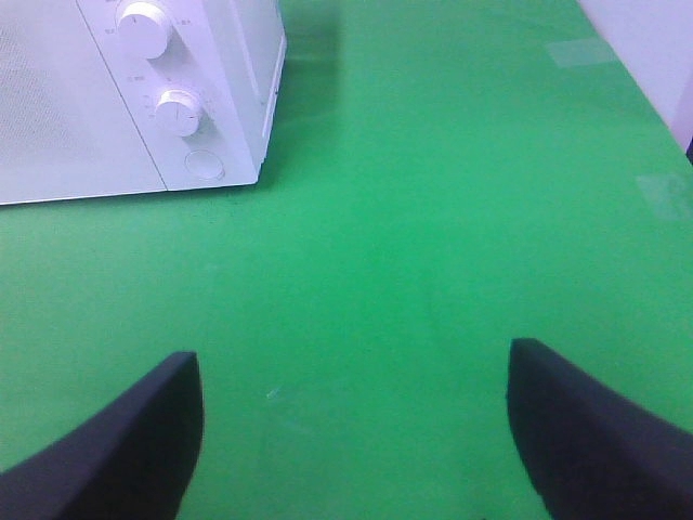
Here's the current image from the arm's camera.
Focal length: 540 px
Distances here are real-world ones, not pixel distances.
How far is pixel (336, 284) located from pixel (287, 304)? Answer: 4.5 centimetres
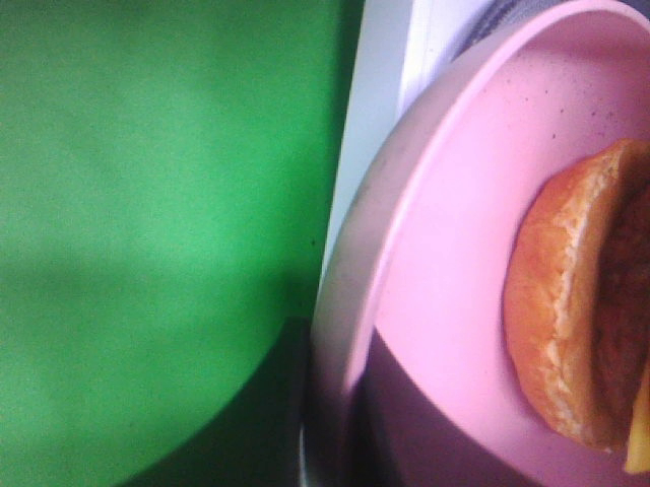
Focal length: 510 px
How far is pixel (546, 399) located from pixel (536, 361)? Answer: 1.3 centimetres
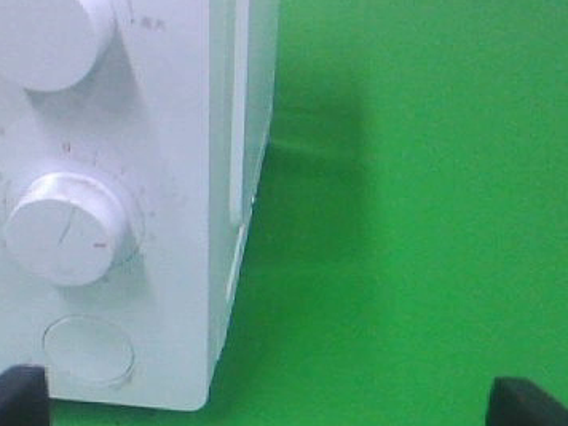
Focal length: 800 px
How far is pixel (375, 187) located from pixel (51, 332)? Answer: 26.2 centimetres
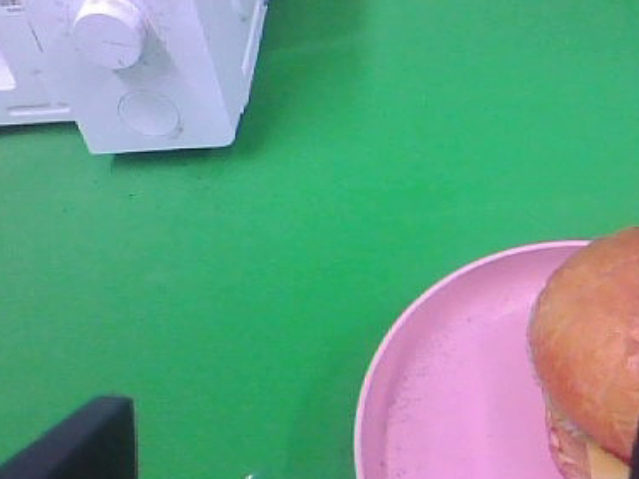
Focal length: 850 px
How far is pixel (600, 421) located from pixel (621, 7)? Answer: 38.3 centimetres
